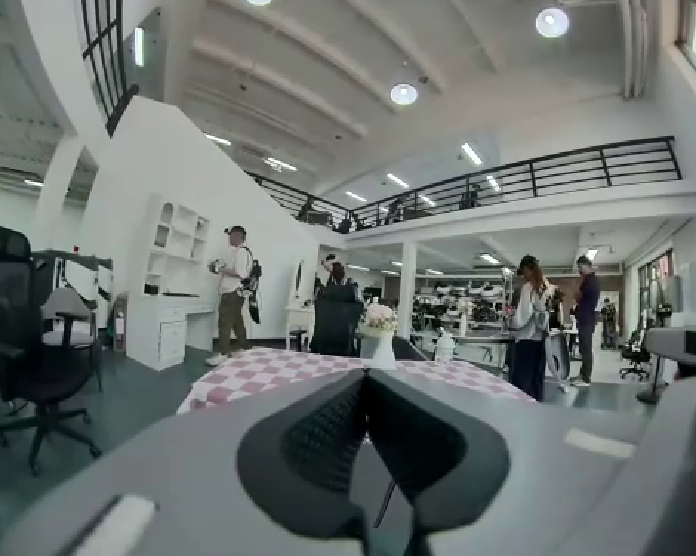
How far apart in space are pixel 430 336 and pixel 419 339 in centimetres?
59.2

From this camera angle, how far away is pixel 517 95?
9.151ft

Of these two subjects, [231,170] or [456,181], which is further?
[456,181]

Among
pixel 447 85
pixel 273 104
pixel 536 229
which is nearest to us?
pixel 536 229

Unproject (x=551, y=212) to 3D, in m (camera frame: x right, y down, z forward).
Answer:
(3.140, -0.991, 2.566)

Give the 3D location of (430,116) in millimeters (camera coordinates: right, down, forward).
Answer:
(1842, -3725, 4156)

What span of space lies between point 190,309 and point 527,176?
17.901ft

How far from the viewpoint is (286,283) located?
3694 millimetres

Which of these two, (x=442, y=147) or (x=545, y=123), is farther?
(x=442, y=147)

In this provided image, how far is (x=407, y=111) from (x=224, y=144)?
16.950 feet

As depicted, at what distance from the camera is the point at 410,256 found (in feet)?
14.902

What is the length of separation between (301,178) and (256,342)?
18.737 ft

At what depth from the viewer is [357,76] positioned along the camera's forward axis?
12.213 ft

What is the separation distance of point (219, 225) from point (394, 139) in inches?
178.56

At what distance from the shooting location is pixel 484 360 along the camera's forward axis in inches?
152.86

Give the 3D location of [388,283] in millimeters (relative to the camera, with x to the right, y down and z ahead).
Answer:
(1228, 163, 6663)

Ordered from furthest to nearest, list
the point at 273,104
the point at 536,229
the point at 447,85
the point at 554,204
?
the point at 273,104 > the point at 447,85 > the point at 536,229 > the point at 554,204

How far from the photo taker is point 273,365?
88.1 cm

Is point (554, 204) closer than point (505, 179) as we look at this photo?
Yes

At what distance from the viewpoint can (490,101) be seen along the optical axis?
3182 mm

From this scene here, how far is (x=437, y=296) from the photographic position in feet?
13.469

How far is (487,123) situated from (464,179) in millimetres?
1311

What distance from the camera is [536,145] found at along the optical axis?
2.781m
